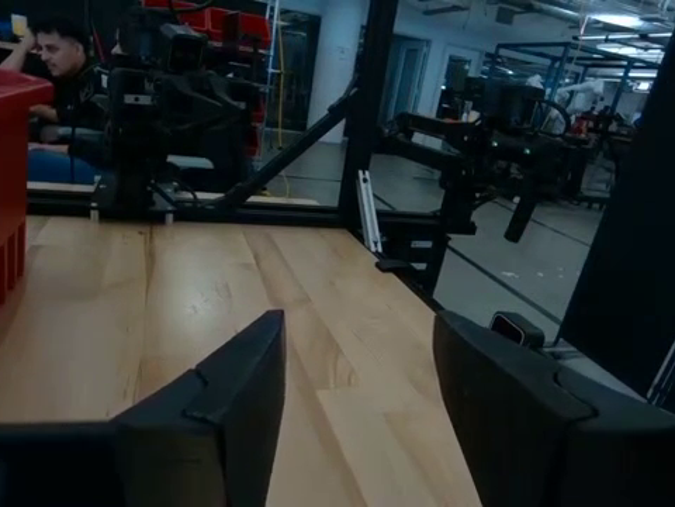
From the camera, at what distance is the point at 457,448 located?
1.183 ft

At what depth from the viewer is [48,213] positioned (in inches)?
25.79

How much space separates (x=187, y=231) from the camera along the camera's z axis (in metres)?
0.686

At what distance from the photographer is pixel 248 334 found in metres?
0.090

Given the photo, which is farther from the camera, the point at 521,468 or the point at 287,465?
the point at 287,465

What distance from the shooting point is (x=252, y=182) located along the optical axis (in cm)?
76.2

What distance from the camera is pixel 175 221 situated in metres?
0.715

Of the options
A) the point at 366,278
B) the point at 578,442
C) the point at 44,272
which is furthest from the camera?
the point at 366,278

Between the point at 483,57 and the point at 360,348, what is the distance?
565.2 cm

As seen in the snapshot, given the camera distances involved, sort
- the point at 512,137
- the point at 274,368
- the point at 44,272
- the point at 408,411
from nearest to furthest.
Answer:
1. the point at 274,368
2. the point at 408,411
3. the point at 44,272
4. the point at 512,137

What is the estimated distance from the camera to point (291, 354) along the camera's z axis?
0.435 metres

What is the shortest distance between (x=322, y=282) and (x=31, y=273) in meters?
0.338

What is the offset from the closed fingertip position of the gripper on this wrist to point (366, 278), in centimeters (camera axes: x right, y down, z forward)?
(3.3, 1.5, 53.3)

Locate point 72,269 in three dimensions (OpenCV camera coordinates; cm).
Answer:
(-30.6, 1.9, 51.0)

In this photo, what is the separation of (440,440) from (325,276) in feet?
0.983

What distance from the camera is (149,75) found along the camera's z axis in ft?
1.725

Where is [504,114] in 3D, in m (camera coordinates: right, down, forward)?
(0.288, -0.241, 0.800)

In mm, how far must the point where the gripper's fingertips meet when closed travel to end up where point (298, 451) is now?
251

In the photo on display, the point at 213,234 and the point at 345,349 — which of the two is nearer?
the point at 345,349

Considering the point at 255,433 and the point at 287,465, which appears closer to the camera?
the point at 255,433

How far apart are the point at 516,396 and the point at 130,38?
65.4 centimetres

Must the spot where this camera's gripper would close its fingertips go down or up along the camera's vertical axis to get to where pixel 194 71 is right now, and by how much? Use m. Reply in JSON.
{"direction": "up", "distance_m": 0.250}

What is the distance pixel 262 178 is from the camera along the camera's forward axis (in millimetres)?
763

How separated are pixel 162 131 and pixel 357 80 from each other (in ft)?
1.070

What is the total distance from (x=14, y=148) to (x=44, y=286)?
153 mm

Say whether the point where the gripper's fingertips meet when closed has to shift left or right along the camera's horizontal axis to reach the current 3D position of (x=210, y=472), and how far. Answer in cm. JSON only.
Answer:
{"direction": "left", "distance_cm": 2.1}

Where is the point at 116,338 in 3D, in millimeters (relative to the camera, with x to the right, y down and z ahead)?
(-203, 78, 406)
